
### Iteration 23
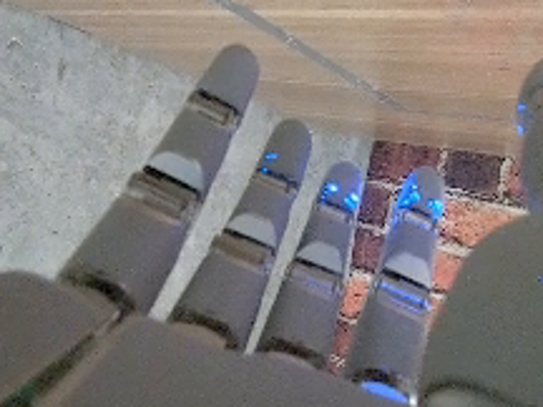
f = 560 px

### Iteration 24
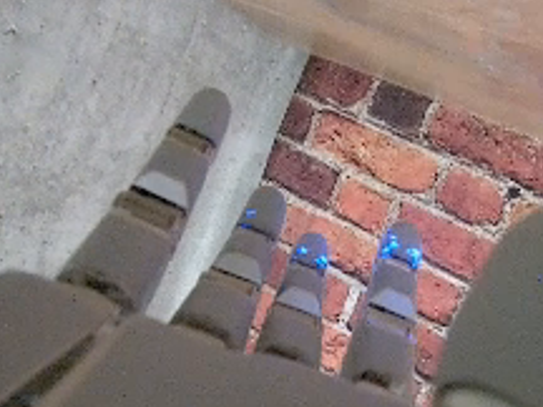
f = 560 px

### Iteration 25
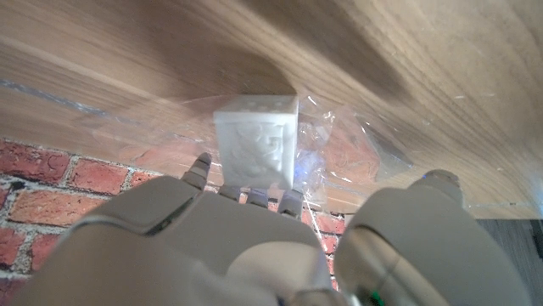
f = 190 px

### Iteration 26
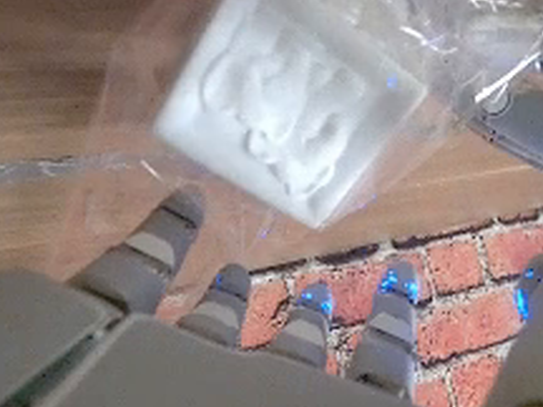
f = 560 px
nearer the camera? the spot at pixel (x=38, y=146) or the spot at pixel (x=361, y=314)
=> The spot at pixel (x=38, y=146).
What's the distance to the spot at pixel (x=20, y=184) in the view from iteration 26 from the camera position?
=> 11.0 inches.
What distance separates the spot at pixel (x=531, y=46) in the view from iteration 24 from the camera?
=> 15.5 inches.
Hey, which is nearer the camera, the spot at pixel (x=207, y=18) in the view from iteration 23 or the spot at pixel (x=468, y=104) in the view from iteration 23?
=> The spot at pixel (x=207, y=18) in the view from iteration 23.
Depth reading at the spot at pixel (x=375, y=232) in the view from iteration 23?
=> 33.4 inches.
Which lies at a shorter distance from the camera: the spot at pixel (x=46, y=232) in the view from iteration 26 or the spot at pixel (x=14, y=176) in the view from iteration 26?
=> The spot at pixel (x=14, y=176) in the view from iteration 26.
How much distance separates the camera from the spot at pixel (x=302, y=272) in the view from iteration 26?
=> 23.5 inches.
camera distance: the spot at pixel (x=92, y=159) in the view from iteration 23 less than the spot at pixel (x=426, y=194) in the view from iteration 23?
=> No.
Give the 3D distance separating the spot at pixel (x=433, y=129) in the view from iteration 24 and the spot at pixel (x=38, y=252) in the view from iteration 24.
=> 20.3 inches.
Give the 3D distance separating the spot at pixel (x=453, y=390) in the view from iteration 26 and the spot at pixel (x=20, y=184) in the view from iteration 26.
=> 20.2 inches.
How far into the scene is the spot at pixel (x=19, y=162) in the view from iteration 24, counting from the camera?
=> 23.7 inches.
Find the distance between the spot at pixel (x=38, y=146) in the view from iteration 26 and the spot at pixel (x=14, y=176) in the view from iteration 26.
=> 1.1 inches.
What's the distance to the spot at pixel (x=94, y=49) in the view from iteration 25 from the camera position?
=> 5.5 inches.
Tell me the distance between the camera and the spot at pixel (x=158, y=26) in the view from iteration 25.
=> 4.6 inches.
